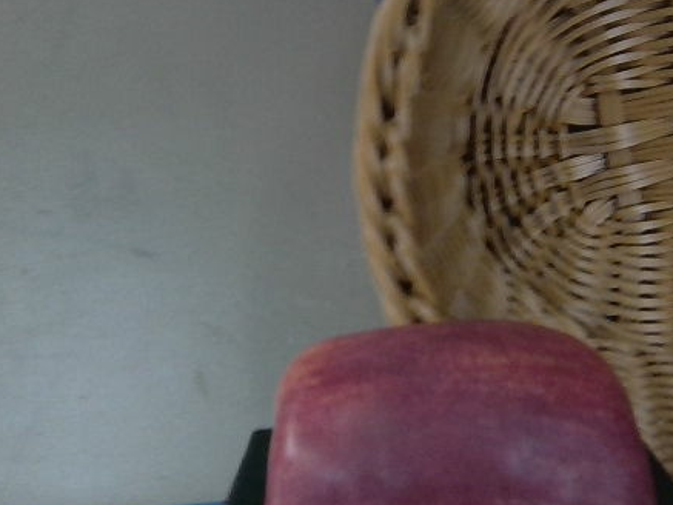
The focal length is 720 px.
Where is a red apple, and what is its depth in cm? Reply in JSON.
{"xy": [458, 447], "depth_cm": 11.5}
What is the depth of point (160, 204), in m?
0.28
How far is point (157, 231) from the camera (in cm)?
28.5
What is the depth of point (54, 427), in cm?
30.0
